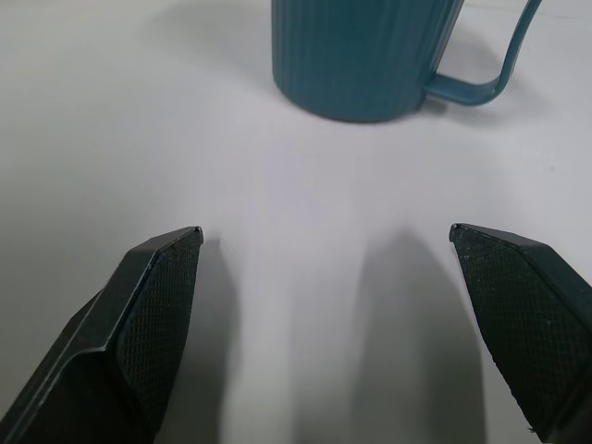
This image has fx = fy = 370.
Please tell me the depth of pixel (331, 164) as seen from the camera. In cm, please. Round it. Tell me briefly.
The depth of pixel (331, 164) is 13 centimeters.
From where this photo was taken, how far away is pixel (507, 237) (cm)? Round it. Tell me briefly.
The z-distance from the camera to pixel (507, 237) is 8 centimeters.
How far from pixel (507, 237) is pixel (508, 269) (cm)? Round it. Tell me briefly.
Straight-line distance, pixel (508, 269) to pixel (507, 237): 1 centimeter.
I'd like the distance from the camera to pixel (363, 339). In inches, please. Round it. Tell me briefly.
Looking through the camera, pixel (363, 339) is about 4 inches away.
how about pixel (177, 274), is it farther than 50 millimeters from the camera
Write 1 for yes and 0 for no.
1
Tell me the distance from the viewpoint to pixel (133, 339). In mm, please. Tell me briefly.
The depth of pixel (133, 339) is 61 millimeters.
